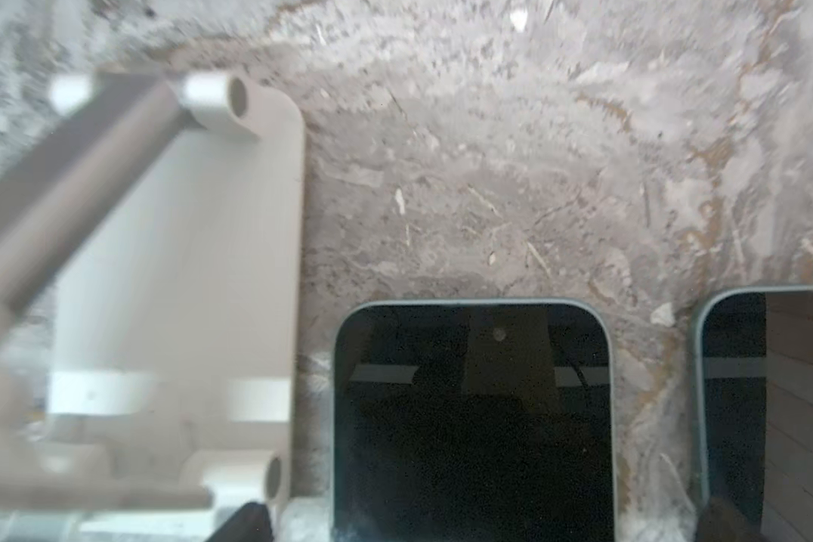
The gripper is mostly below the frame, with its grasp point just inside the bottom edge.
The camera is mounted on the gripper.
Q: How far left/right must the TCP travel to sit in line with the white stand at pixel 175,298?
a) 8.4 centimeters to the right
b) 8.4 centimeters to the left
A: b) 8.4 centimeters to the left
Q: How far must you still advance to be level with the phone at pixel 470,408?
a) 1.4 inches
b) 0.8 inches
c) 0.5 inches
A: a) 1.4 inches
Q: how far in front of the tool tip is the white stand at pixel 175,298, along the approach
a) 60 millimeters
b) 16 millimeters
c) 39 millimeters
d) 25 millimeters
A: a) 60 millimeters
